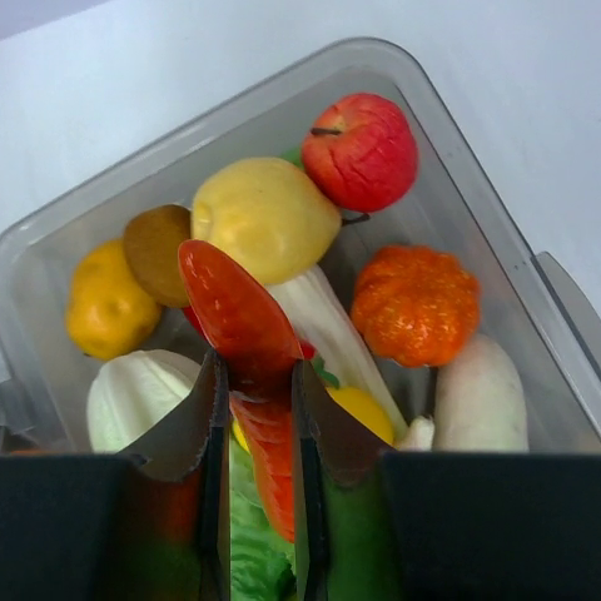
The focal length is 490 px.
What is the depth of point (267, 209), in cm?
26.1
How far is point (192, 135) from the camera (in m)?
0.302
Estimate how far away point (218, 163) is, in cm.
31.5
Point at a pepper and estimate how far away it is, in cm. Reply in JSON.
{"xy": [233, 307], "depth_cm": 13.2}
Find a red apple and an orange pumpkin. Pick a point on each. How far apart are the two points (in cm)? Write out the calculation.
Red apple: pixel (363, 150), depth ~ 27.2 cm
Orange pumpkin: pixel (415, 304), depth ~ 29.3 cm
Gap in the image plane ~ 9.2 cm
Depth gap = 29.3 - 27.2 = 2.1 cm
Straight-line distance = sqrt(gap in the image plane**2 + depth gap**2) = sqrt(9.2**2 + 2.1**2) = 9.4 cm
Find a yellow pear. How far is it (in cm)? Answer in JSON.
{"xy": [262, 217], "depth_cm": 26.1}
